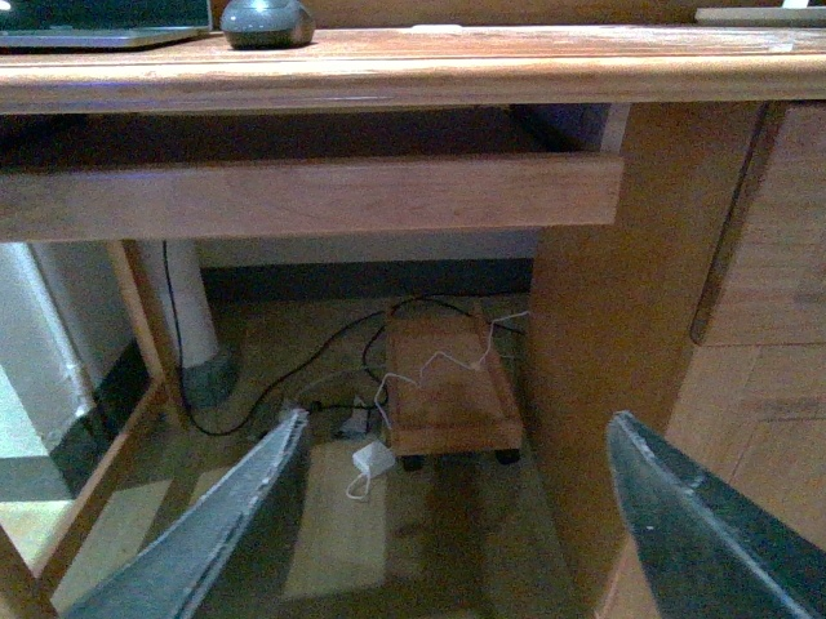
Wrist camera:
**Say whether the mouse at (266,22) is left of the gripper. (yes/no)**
yes

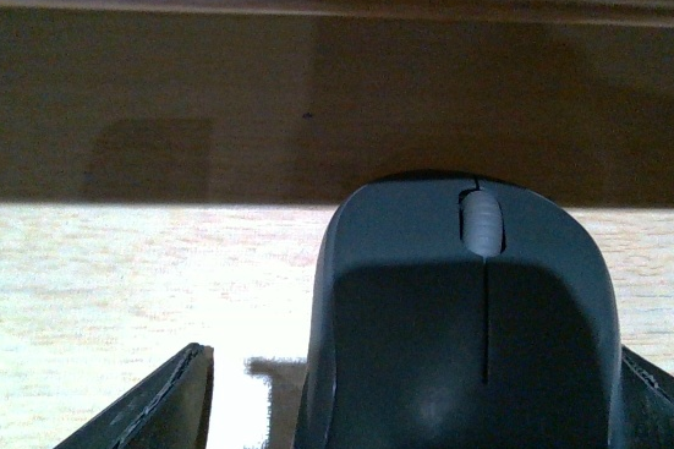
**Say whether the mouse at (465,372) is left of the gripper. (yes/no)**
no

